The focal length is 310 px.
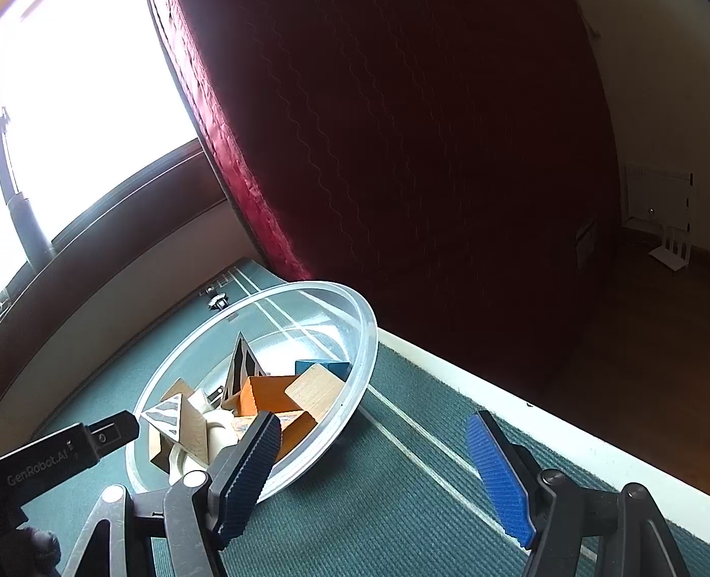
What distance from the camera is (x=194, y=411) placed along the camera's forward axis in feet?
0.62

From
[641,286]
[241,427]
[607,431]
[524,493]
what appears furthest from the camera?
[641,286]

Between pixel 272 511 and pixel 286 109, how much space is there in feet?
1.29

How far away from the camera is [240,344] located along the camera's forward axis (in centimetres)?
22.0

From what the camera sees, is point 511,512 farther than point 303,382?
No

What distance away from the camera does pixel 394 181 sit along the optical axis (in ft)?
1.34

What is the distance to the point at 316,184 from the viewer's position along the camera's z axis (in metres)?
0.37

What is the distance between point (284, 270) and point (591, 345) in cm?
97.3

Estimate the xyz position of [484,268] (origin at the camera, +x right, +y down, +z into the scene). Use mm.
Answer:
(232, -41, 532)

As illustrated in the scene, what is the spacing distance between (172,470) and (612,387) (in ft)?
3.40

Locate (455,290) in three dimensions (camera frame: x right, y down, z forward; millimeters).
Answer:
(168, 1, 505)

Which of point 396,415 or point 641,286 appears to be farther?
point 641,286

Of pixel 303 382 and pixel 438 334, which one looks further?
pixel 438 334

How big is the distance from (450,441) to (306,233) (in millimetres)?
299

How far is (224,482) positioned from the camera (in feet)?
0.22

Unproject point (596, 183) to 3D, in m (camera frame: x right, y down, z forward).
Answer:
(0.847, -0.416, 0.839)

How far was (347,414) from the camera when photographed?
147 mm

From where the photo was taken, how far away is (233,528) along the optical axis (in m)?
0.06

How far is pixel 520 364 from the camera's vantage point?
2.214 feet

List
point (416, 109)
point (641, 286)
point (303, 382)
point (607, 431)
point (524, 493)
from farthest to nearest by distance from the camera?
point (641, 286), point (607, 431), point (416, 109), point (303, 382), point (524, 493)

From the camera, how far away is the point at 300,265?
398 mm

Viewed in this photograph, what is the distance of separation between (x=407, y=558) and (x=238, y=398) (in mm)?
147

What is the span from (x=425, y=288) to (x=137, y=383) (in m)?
0.45
